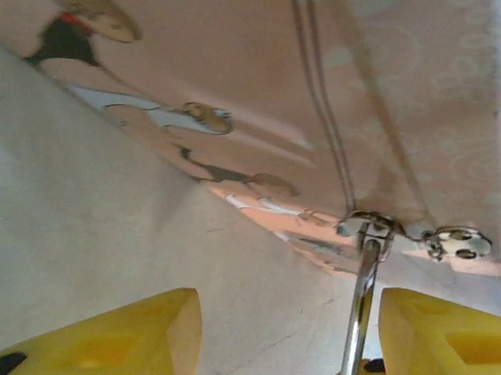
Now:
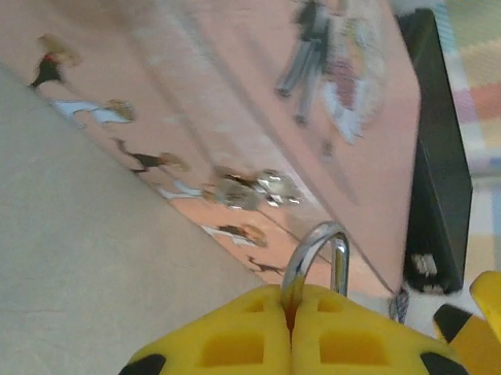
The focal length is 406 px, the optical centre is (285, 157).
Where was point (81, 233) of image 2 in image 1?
[41, 230]
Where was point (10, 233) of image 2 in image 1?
out of view
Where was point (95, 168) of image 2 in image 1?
[43, 99]
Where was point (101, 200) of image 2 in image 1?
[68, 159]
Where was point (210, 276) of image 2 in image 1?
[254, 230]
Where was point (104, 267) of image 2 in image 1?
[96, 273]
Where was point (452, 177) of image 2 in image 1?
out of view
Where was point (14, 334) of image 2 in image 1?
out of view
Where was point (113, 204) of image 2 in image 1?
[94, 162]
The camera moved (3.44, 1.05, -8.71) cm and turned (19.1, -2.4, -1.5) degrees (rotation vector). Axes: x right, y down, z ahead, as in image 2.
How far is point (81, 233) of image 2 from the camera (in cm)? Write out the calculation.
In image 1: (41, 230)
Lens distortion: small
With the camera's turn undone = (41, 230) rotated by (-19.1, 2.4, 1.5) degrees = (32, 373)
Parallax in y = 373 - 233 = 140 px
Pixels from centre = 373 - 157 = 216 px
Depth = (focal length * move down - pixels from centre * move ahead) / parallax = (406 * 1.05 - 216 * (-8.71)) / 140 = (426.3 - (-1881.36)) / 140 = 2307.66 / 140 = 16.5 cm
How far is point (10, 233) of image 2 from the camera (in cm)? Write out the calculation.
In image 1: out of view, so can't triangulate
Estimated depth ~ 14.2 cm
